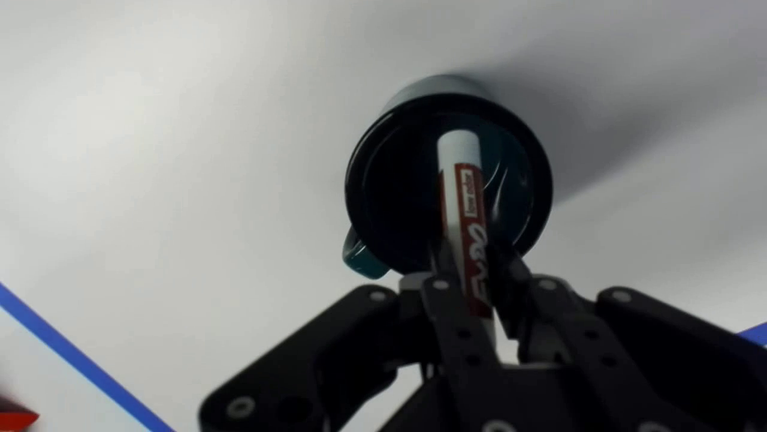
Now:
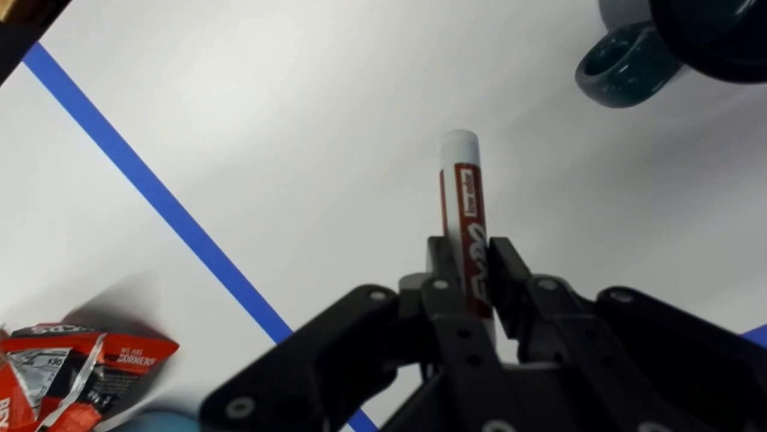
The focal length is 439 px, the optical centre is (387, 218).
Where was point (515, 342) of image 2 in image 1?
on the gripper
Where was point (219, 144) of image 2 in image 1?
[43, 249]
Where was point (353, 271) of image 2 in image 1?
[187, 358]
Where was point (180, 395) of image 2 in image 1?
out of view
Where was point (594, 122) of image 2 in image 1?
hidden
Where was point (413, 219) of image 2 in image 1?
[235, 318]
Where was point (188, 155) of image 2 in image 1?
[14, 257]
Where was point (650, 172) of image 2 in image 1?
hidden
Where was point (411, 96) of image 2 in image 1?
[219, 221]
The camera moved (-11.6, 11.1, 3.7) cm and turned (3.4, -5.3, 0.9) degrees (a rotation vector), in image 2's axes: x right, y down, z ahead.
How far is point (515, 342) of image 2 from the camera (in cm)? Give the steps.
Match in image 1: it moves with the camera, so can't triangulate
Depth by eye ~ 13.3 cm
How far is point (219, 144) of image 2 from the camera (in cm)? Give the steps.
Match in image 1: (43, 249)
Lens distortion: small
With the camera's turn undone = (43, 249) rotated by (-3.4, 5.3, -0.9) degrees = (103, 277)
Parallax in y = 277 - 144 = 133 px
Pixels from centre = 277 - 218 = 59 px
Depth = (focal length * move down - pixels from centre * move ahead) / parallax = (439 * 11.1 - 59 * 3.7) / 133 = (4872.9 - 218.3) / 133 = 4654.6 / 133 = 35.0 cm
